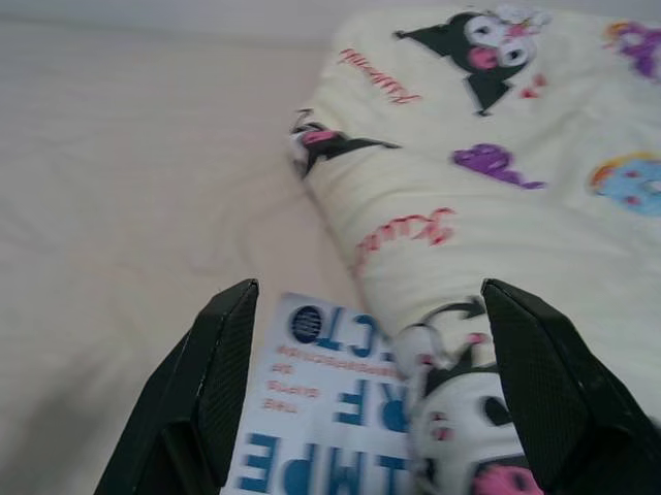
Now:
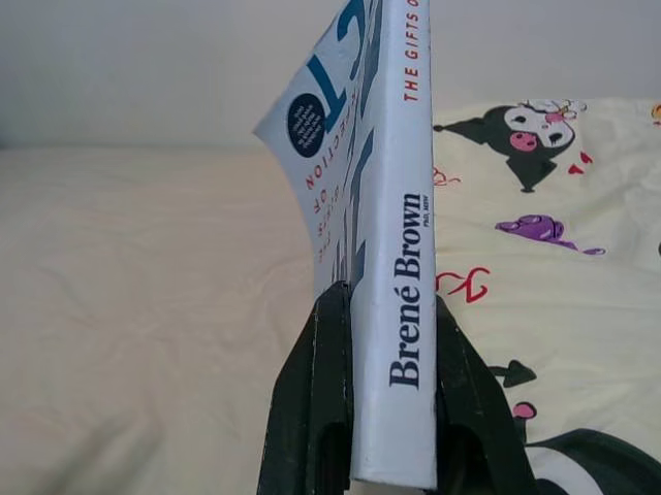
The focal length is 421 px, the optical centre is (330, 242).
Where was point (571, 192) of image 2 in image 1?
[523, 118]
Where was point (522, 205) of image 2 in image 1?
[476, 131]
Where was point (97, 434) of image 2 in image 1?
[76, 363]
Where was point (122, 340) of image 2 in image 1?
[81, 268]
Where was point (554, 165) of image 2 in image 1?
[510, 86]
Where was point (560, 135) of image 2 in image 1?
[518, 52]
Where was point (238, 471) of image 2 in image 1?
hidden
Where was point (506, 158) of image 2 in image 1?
[465, 75]
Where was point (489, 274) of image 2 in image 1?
[449, 219]
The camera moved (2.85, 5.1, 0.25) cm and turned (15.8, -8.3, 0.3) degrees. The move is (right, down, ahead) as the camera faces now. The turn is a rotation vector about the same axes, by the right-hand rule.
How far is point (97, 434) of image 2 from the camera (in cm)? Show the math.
In image 1: (76, 363)
Lens distortion: small
Corrected for the turn = (76, 363) rotated by (-15.8, 8.3, -0.3) degrees = (129, 489)
Disparity in y = 489 - 434 = 55 px
Pixels from centre = 489 - 242 = 247 px
Depth = (focal length × move down - pixels from centre × move ahead) / disparity = (421 × 5.1 - 247 × 0.25) / 55 = (2147.1 - 61.75) / 55 = 2085.35 / 55 = 37.9 cm
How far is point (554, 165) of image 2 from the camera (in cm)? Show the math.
In image 1: (510, 86)
Lens distortion: small
Corrected for the turn = (510, 86) rotated by (-15.8, 8.3, -0.3) degrees = (573, 201)
Disparity in y = 201 - 165 = 36 px
Pixels from centre = 201 - 242 = -41 px
Depth = (focal length × move down - pixels from centre × move ahead) / disparity = (421 × 5.1 - (-41) × 0.25) / 36 = (2147.1 - (-10.25)) / 36 = 2157.35 / 36 = 59.9 cm
